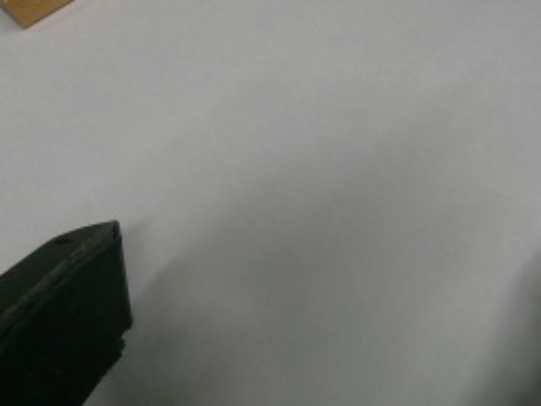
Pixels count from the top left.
Estimate the distance from the camera to the point at x=364, y=317.
[a] 2.1 cm
[b] 1.0 cm
[c] 10.0 cm
[d] 4.6 cm

[c] 10.0 cm

How far back from the lens is the point at x=531, y=366?
[a] 17.9 cm
[b] 2.5 cm
[c] 9.3 cm
[d] 4.8 cm

[c] 9.3 cm

what depth is the point at x=428, y=338 at
[a] 20.5 cm
[b] 43.6 cm
[c] 9.6 cm

[c] 9.6 cm

What's the distance between the point at x=191, y=229 and the point at x=18, y=253?
[a] 3.5 cm
[b] 2.0 cm

[a] 3.5 cm

Estimate how far from the lens the point at x=191, y=229 is.
[a] 3.5 cm
[b] 20.1 cm
[c] 11.2 cm
[d] 6.2 cm

[c] 11.2 cm

From the camera, how far is the point at x=18, y=253?
[a] 21.5 cm
[b] 101.4 cm
[c] 9.9 cm
[d] 46.7 cm

[c] 9.9 cm

